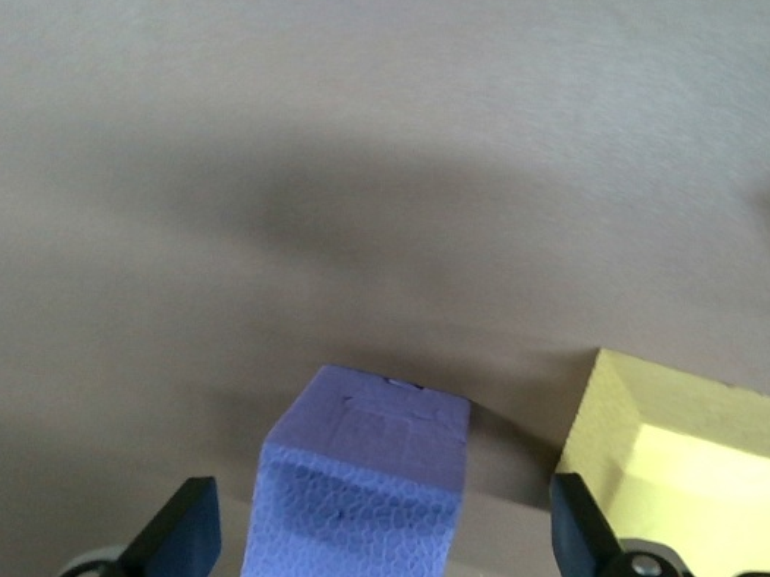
Query: To move the view from the laid purple block near 356,504 over to the yellow foam cube near 699,464, should the camera pan left or right?
Result: right
Query: If a hand at the photo's centre reaches for the yellow foam cube near 699,464, does it go left or right?
Result: right
